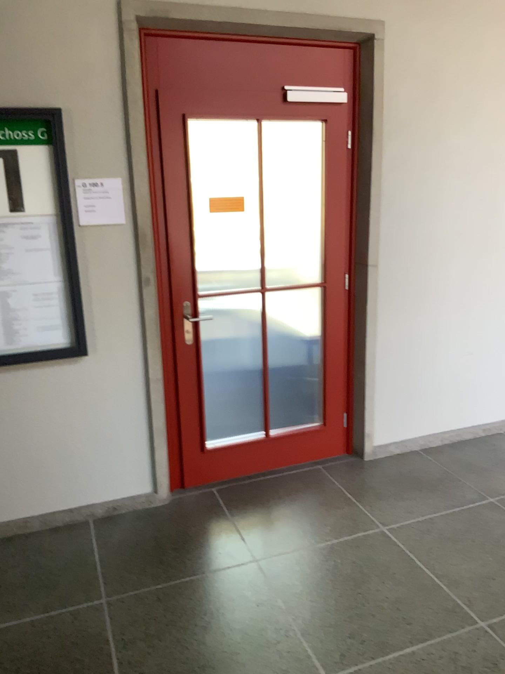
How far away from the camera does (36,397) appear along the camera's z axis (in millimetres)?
2750

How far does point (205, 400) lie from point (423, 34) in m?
2.32

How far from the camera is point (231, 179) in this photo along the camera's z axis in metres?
2.91

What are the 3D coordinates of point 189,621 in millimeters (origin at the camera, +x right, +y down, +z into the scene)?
(-244, 1145, 2213)

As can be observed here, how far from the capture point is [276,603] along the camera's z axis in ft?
7.53

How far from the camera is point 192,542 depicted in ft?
8.84

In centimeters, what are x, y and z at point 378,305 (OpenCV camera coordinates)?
(75, -14, 332)

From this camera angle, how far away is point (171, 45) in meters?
2.67

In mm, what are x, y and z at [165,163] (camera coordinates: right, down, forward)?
(-418, -810, 2744)

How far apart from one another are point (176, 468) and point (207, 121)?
1.85m

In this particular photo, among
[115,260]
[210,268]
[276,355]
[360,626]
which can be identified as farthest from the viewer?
[276,355]

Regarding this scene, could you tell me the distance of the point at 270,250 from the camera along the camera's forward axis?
3.04 meters

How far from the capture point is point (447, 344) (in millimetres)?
3568

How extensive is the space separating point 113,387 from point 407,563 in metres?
1.63

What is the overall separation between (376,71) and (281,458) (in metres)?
2.23

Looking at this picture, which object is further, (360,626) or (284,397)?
(284,397)

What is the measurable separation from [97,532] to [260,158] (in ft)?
6.76

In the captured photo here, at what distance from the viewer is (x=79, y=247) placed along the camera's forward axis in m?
2.66

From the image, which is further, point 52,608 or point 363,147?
point 363,147

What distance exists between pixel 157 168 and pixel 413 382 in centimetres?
201

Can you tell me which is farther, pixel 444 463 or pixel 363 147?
pixel 444 463

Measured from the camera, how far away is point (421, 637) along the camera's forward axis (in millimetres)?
2100

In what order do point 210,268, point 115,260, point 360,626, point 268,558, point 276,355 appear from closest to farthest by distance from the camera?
point 360,626 → point 268,558 → point 115,260 → point 210,268 → point 276,355
